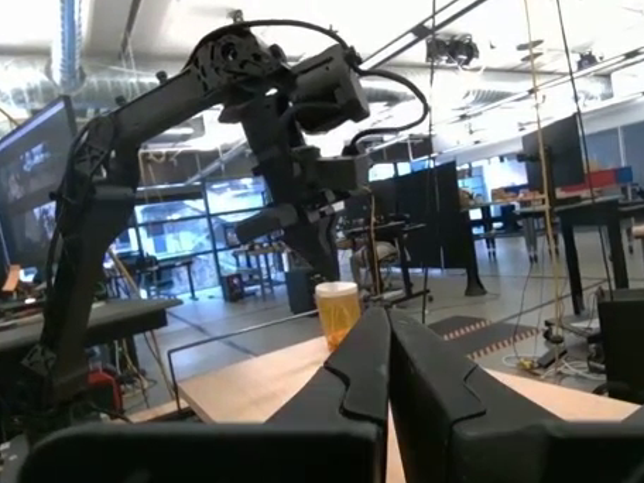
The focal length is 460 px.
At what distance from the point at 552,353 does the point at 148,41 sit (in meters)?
3.752

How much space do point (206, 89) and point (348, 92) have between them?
15.6 centimetres

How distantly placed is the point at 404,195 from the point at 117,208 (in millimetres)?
4234

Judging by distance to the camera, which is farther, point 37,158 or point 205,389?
point 37,158

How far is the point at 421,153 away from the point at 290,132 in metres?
4.677

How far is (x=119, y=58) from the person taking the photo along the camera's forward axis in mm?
3854

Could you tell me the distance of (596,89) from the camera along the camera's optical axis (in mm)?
4777

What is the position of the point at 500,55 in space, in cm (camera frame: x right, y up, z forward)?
(191.5, 198.7, 479.8)

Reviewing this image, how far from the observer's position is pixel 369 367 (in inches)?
2.87

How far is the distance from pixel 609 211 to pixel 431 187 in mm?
1926

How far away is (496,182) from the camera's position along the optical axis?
4691 millimetres

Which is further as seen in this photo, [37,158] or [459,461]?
[37,158]

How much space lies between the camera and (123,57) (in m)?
3.849

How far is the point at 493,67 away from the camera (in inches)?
190.71

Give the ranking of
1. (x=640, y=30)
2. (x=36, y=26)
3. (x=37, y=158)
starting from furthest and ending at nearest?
(x=640, y=30), (x=36, y=26), (x=37, y=158)

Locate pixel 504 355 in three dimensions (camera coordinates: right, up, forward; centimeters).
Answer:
(113.1, -70.3, 275.4)

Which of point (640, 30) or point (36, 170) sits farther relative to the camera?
point (640, 30)

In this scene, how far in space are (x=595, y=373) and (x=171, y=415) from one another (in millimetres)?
2367

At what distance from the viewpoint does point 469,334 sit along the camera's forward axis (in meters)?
3.260

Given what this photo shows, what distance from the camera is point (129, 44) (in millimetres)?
3739

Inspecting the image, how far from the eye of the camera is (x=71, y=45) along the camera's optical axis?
329.7cm

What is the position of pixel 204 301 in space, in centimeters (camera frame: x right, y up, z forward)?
(-130.1, -66.8, 514.0)

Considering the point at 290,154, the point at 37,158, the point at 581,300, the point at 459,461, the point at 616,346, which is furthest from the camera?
the point at 581,300
